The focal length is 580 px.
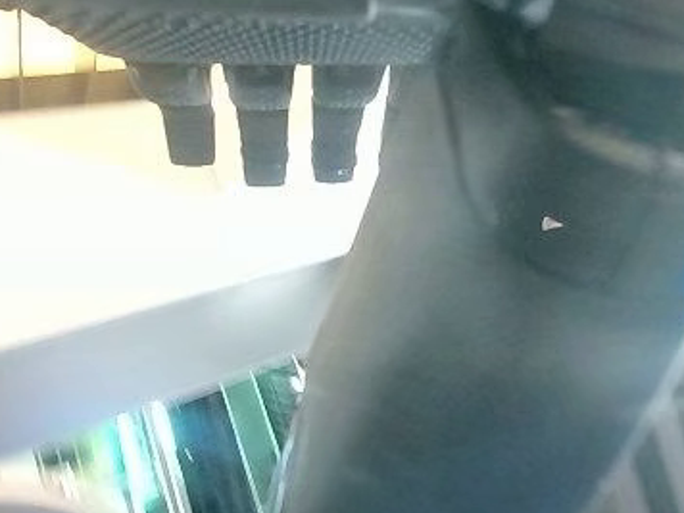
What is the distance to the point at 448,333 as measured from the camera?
0.234ft

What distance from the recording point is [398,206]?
0.233ft

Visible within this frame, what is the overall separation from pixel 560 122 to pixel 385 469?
0.173ft

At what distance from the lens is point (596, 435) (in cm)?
7.4

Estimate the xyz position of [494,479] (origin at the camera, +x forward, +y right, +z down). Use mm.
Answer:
(80, 20, 29)

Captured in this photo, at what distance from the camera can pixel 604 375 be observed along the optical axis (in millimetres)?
70

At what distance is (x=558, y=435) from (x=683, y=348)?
18 mm

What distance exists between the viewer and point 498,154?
0.199ft

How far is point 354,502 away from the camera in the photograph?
0.291ft

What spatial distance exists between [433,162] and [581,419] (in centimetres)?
3.7

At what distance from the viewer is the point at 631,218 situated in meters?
0.059

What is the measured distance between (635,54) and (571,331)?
0.030m

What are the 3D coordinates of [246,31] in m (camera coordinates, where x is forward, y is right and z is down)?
(0.064, -0.011, -0.025)

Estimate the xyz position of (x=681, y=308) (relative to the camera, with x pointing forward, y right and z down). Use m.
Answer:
(0.065, 0.037, 0.006)

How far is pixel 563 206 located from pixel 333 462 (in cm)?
5.1

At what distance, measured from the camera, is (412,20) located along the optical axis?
5.9 centimetres

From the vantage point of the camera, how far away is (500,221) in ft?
0.209

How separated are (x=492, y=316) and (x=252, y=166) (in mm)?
77
